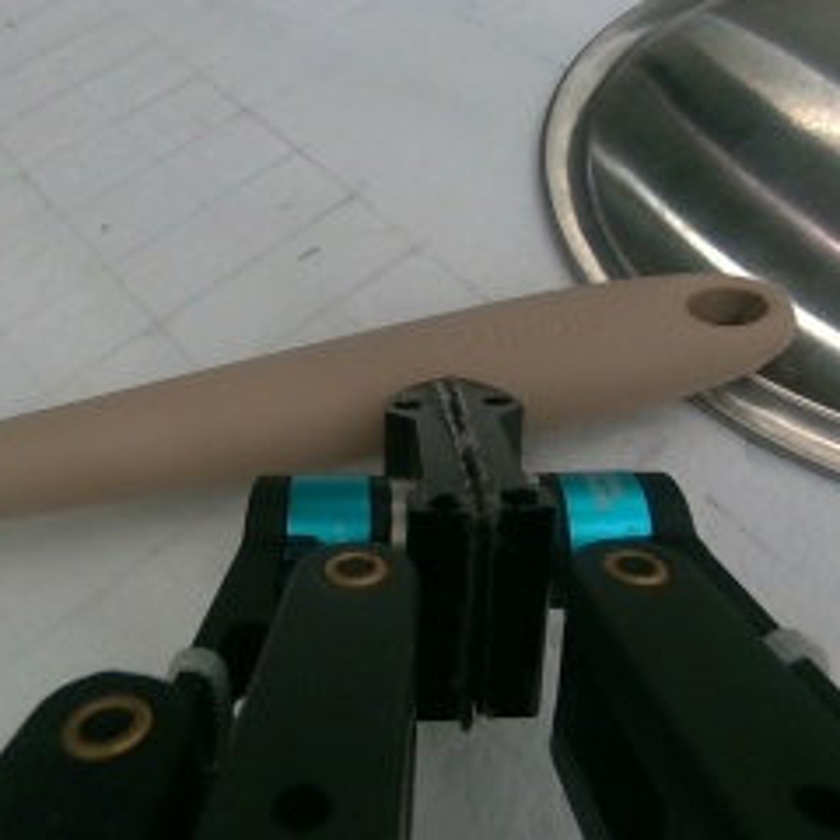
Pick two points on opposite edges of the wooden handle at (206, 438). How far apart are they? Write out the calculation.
True size ~ 1.4 cm
Endpoints: (195, 377), (215, 480)
Size in the image = sqrt((215 - 195)**2 + (480 - 377)**2) = 105 px
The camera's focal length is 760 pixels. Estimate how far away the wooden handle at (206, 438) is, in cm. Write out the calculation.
Distance from the camera = focal length * true size / size in the image = 760 * 1.4 / 105 = 10.1 cm
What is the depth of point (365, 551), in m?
0.07
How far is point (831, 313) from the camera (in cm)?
12.4
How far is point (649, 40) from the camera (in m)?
0.17
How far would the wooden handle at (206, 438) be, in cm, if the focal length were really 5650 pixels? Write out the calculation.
Distance from the camera = focal length * true size / size in the image = 5650 * 1.4 / 105 = 75.3 cm
